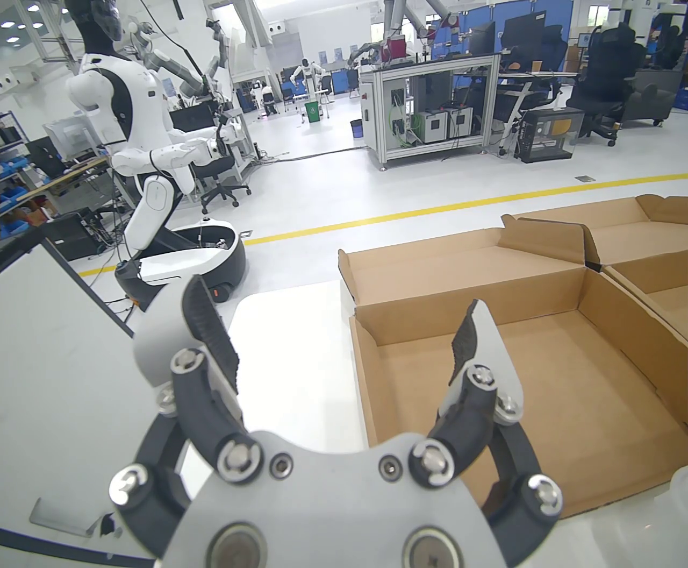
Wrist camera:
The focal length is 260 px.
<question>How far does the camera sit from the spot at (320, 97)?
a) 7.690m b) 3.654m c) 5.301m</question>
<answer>c</answer>
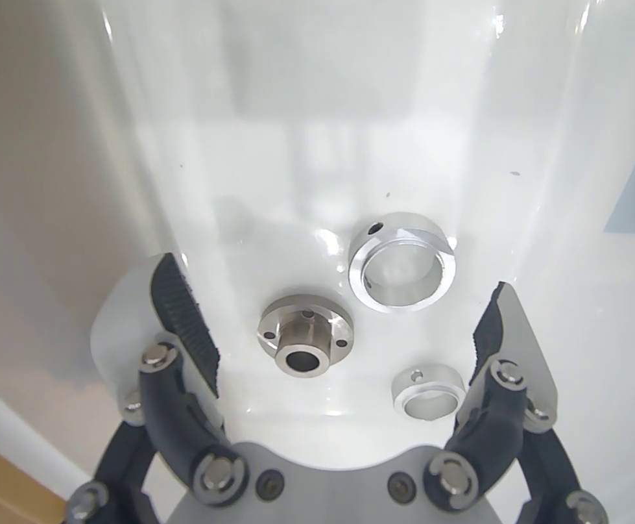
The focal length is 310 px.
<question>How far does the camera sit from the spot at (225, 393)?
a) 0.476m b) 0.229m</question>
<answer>b</answer>
